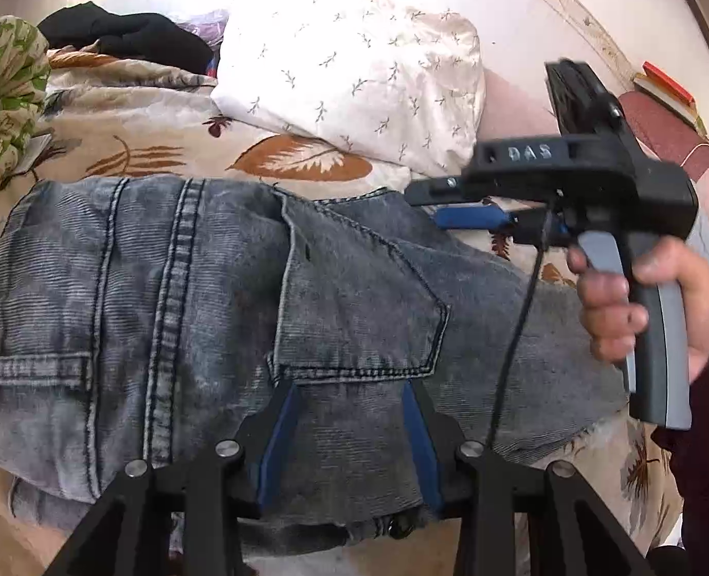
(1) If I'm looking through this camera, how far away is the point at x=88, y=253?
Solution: Approximately 9.4 cm.
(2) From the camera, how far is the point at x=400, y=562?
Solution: Maybe 10.7 cm.
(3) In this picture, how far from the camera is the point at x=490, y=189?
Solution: Somewhere near 15.7 cm.
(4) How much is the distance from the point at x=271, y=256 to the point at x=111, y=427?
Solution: I get 9.4 cm.
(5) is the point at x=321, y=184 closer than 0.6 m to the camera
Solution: yes
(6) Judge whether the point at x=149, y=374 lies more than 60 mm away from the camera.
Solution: yes
